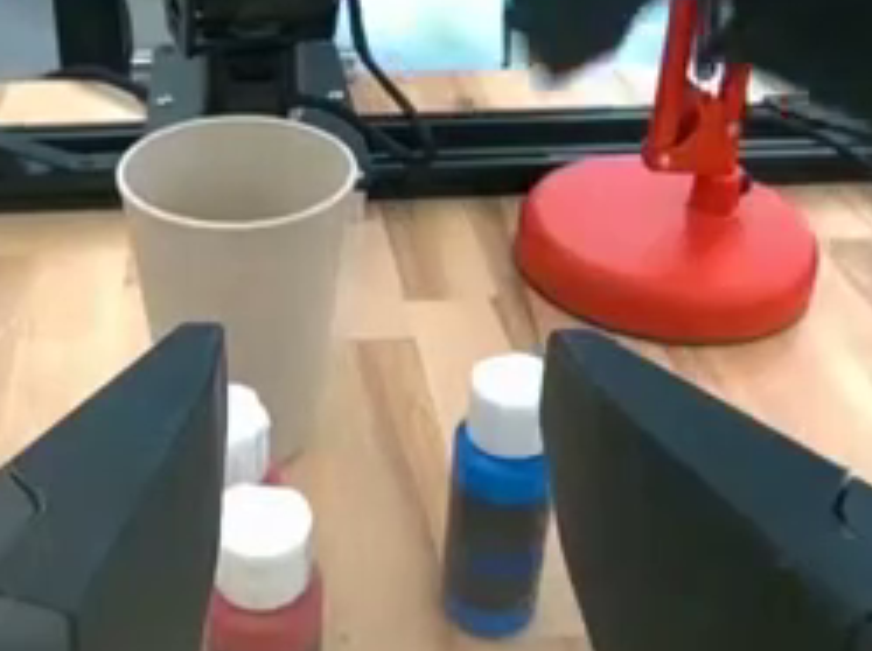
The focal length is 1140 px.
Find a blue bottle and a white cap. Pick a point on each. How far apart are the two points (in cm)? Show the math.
Blue bottle: at (502, 484), depth ≈ 34.9 cm
White cap: at (260, 575), depth ≈ 28.9 cm
Gap across the image ≈ 7.3 cm
Depth gap = 34.9 − 28.9 = 6.0 cm
Total distance = √(gap across the image² + depth gap²) = √(7.3² + 6.0²) = 9.4 cm
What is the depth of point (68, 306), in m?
0.55
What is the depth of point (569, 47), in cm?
20.5
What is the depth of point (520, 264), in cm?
57.9
